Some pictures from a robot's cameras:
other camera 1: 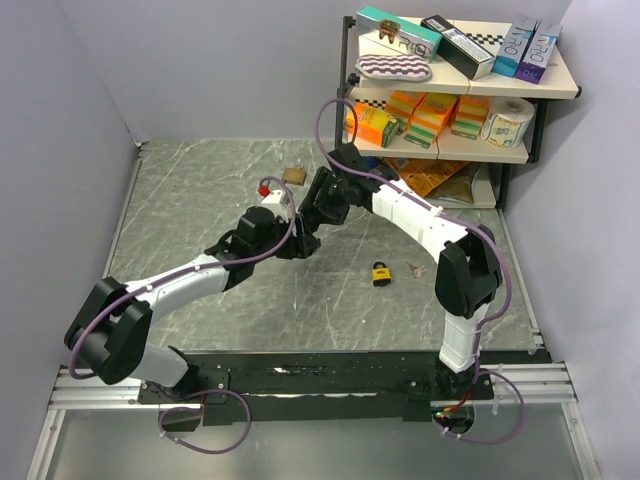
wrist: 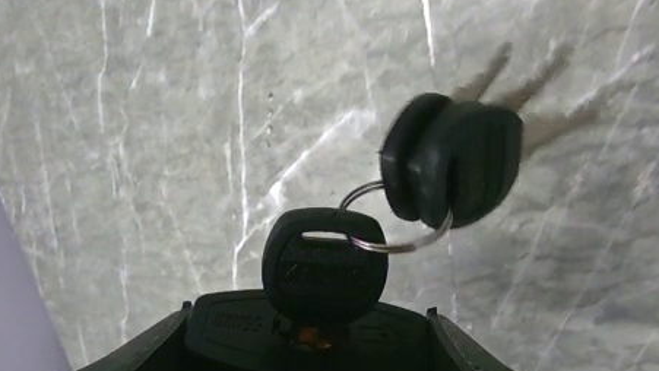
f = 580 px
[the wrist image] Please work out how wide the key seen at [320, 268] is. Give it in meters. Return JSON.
{"value_m": 0.028}
